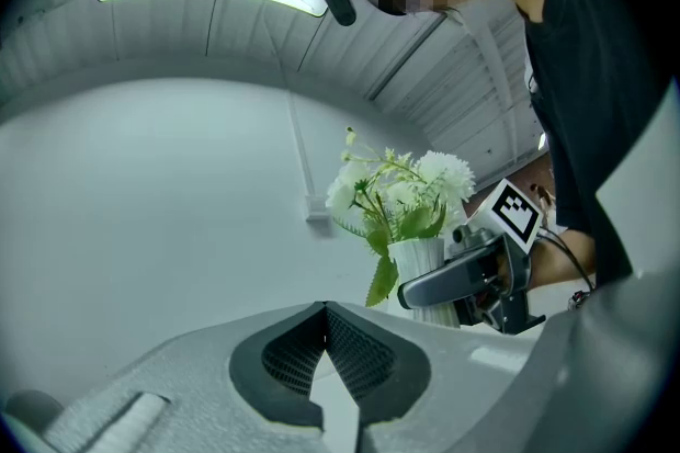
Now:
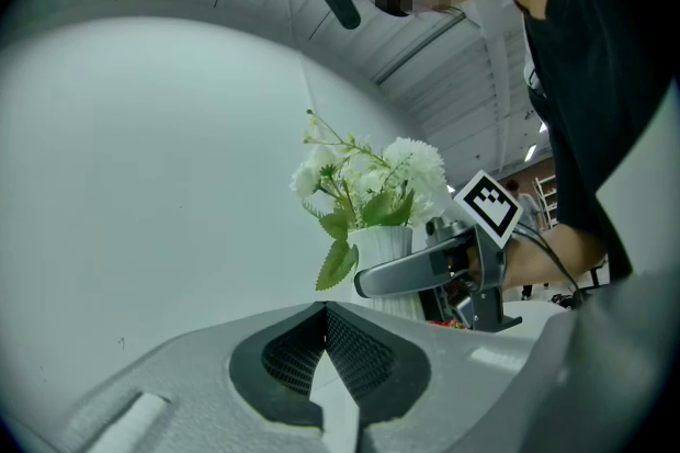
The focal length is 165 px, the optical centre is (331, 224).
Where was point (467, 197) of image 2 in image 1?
[495, 207]
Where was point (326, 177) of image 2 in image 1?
[359, 191]
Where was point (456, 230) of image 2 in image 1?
[486, 239]
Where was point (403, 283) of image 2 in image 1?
[442, 293]
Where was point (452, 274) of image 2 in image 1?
[485, 281]
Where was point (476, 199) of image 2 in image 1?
[502, 208]
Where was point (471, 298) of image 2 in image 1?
[500, 302]
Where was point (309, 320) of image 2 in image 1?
on the gripper
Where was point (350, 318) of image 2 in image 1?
on the gripper
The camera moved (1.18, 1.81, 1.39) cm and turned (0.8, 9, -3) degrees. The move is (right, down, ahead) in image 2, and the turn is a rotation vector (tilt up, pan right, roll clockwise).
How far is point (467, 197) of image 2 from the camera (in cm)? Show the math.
Match in image 1: (495, 207)
Lens distortion: too large to triangulate
Estimated depth ~ 13.9 cm
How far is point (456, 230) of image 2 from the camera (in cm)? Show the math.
Match in image 1: (486, 239)
Lens distortion: too large to triangulate
Estimated depth ~ 15.2 cm
